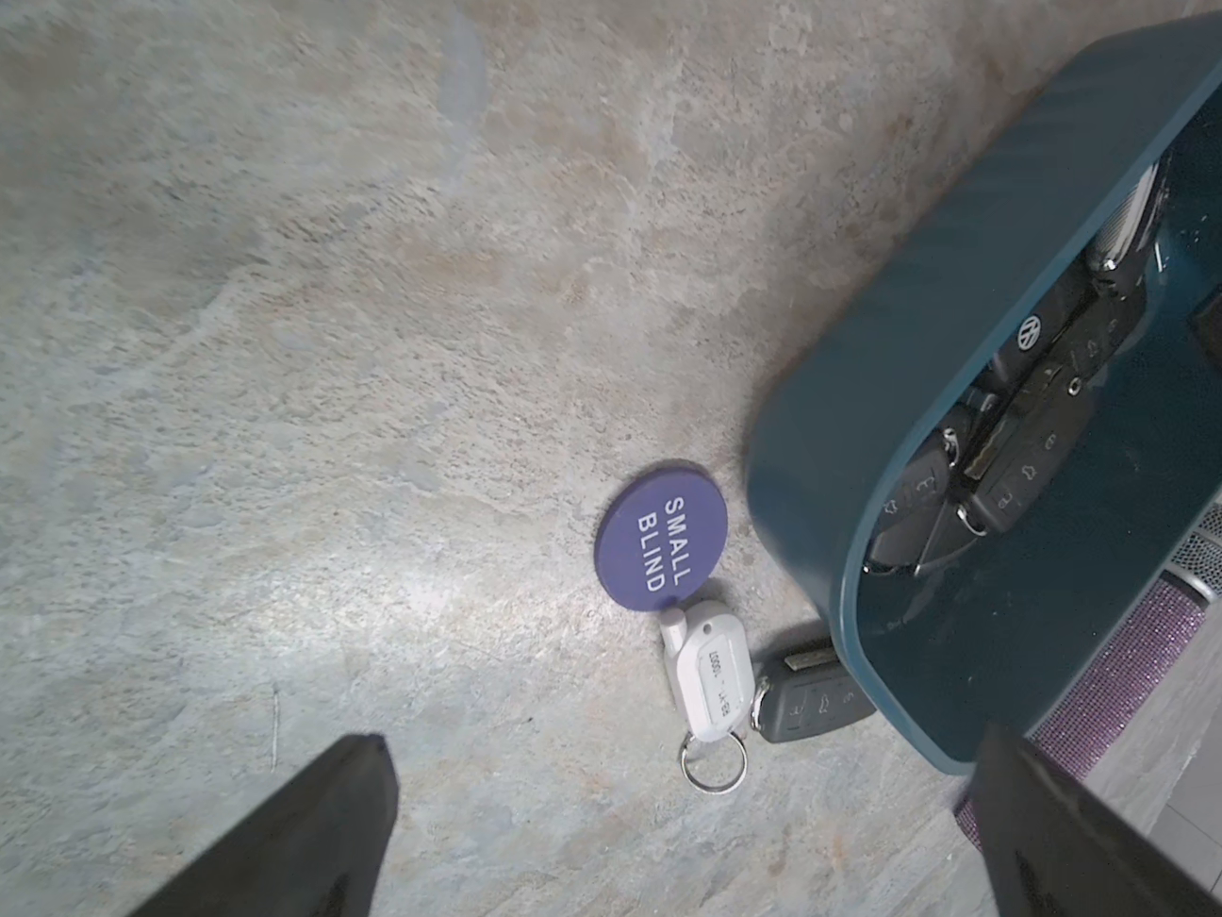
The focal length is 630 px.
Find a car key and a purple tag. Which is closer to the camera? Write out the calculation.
Car key: pixel (808, 695), depth ~ 24.5 cm
Purple tag: pixel (664, 530), depth ~ 20.1 cm
Depths: 20.1 < 24.5
Answer: purple tag
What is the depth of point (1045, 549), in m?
0.27
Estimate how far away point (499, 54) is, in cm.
14.0
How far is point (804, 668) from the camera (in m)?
0.25
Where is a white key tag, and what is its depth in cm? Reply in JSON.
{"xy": [701, 633], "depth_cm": 21.3}
